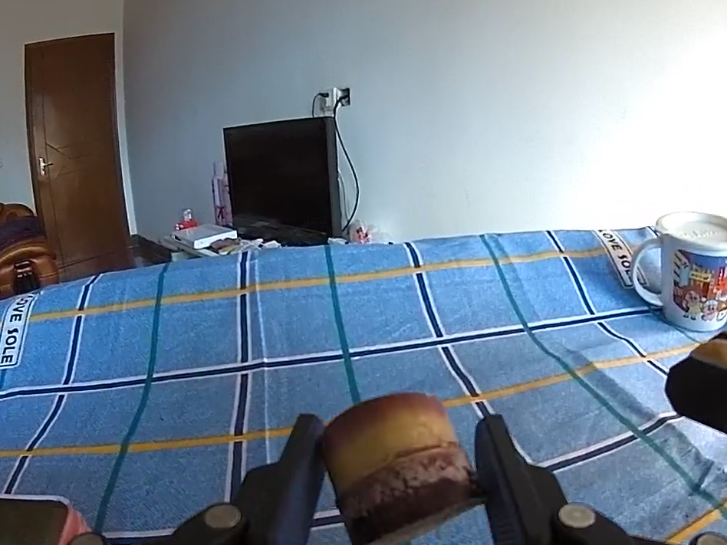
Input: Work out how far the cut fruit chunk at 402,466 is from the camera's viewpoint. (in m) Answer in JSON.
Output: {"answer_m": 0.093}
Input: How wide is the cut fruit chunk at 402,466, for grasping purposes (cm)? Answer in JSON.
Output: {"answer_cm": 2.9}
